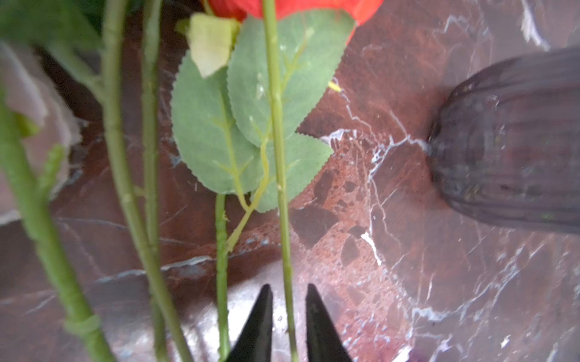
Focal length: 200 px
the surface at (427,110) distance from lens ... 15 cm
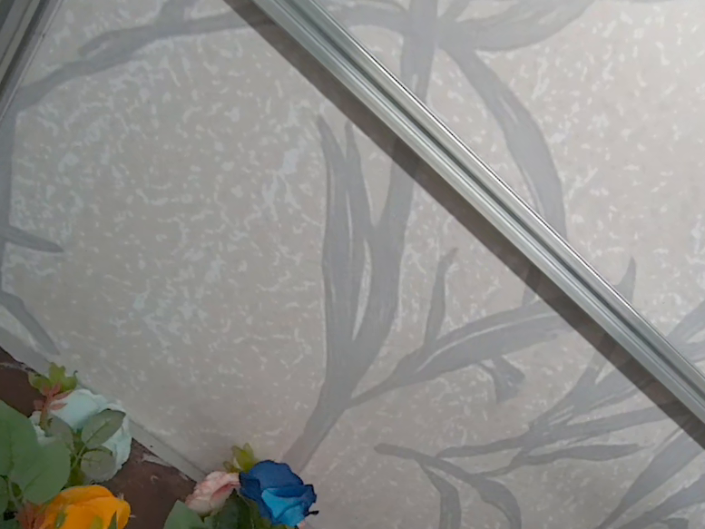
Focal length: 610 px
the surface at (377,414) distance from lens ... 61 cm
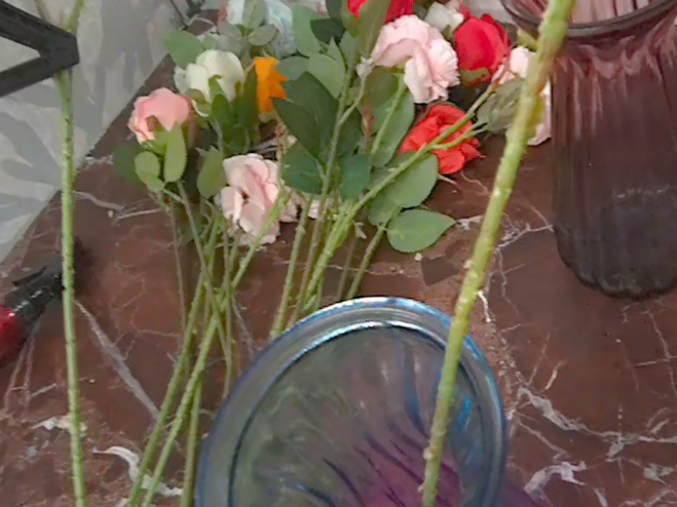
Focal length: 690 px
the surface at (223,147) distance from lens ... 63 cm
